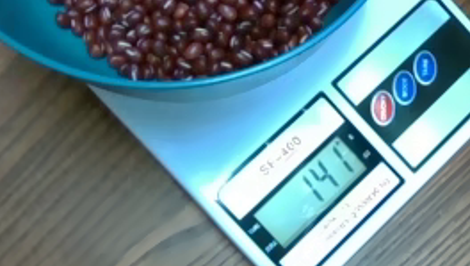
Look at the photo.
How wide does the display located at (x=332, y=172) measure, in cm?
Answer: ~2.1 cm.
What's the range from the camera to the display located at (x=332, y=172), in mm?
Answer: ~260 mm.
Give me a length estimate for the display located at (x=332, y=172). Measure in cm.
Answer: ~5.2 cm.
